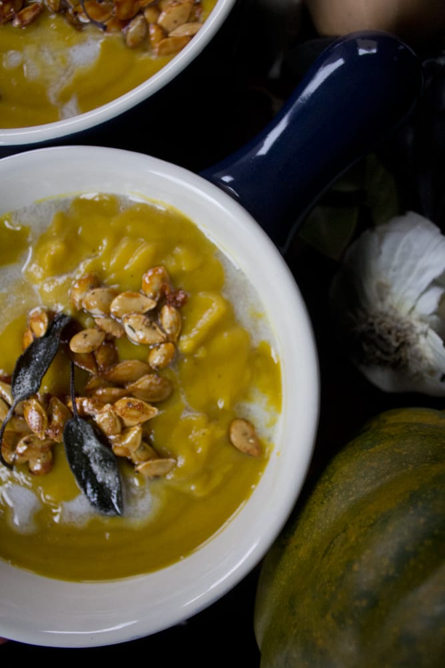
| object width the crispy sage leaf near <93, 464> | 1.2cm |
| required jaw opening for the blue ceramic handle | 2.4cm |
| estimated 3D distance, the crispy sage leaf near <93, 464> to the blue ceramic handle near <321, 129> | 10.7cm |
